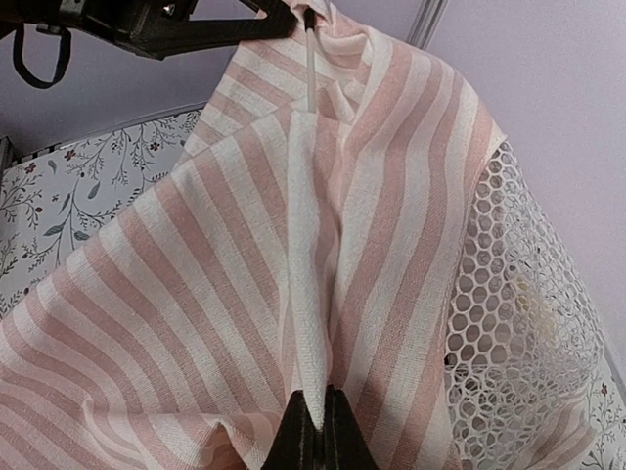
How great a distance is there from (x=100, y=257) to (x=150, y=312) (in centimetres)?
3.0

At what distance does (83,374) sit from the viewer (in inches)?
4.48

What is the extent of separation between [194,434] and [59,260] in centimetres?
29.8

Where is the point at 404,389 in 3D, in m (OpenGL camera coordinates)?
(0.033, -0.057, -0.109)

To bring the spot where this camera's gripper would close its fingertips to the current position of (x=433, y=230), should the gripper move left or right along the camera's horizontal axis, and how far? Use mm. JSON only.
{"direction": "right", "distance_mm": 48}

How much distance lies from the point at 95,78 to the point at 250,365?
1.493 ft

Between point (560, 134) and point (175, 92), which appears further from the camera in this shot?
point (175, 92)

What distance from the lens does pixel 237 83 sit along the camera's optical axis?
0.507ft

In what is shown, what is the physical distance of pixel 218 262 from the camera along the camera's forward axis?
0.128m

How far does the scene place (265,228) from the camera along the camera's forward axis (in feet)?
0.426

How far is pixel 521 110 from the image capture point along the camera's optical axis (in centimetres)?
42.2

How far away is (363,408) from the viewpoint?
106 mm

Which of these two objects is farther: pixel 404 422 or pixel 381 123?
pixel 381 123

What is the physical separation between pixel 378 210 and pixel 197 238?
0.072 metres

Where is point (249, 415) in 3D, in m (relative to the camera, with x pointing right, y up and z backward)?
(-0.024, -0.067, -0.108)

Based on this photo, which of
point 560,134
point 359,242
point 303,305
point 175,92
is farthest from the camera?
point 175,92

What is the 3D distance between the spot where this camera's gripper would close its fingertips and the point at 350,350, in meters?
0.023

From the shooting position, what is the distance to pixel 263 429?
103 mm

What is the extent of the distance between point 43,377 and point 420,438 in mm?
165

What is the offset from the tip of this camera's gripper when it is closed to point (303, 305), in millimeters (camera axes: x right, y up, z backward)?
(-5, 31, -3)

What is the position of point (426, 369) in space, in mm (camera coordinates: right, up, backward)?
(42, -51, -113)

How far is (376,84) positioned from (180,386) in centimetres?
15.0

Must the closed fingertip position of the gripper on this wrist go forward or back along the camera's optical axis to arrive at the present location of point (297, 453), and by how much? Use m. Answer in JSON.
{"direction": "back", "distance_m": 0.032}

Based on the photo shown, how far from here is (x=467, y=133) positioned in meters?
0.157

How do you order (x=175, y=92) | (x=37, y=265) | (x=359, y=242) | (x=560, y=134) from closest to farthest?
(x=359, y=242) → (x=37, y=265) → (x=560, y=134) → (x=175, y=92)

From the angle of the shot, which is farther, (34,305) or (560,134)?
(560,134)

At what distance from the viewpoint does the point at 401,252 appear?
0.125 meters
